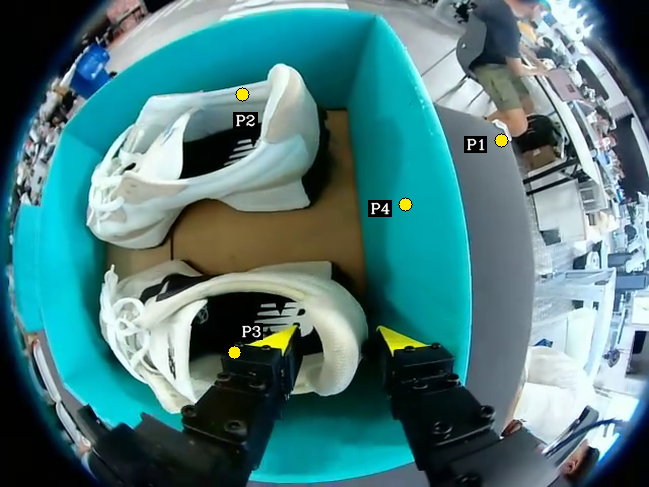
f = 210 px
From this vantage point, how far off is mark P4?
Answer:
Approx. 0.12 meters.
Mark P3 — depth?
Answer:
Approx. 0.08 meters.
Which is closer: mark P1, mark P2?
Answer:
Mark P2.
